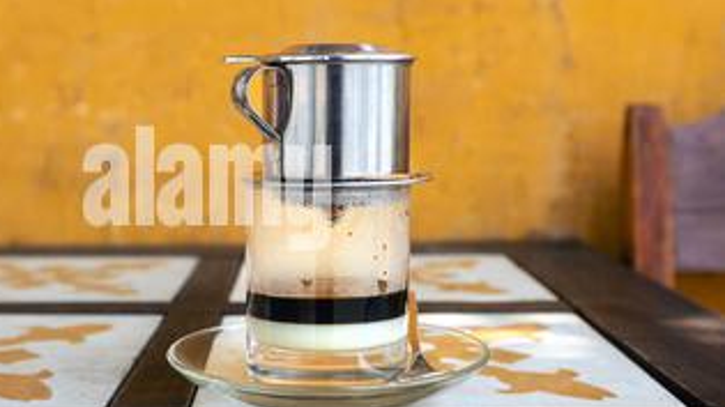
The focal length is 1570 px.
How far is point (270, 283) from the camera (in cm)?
69.4
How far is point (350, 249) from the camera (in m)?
0.68
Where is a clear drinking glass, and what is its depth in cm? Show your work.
Pixel: (327, 281)
Edges: (318, 380), (337, 182)
Size in the image = sqrt((337 - 318)**2 + (380 - 182)**2) = 199 px
Physical size ~ 8.7 cm
Depth = focal length * physical size / size in the image = 1570 * 8.7 / 199 = 68.6 cm
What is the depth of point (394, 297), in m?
0.70
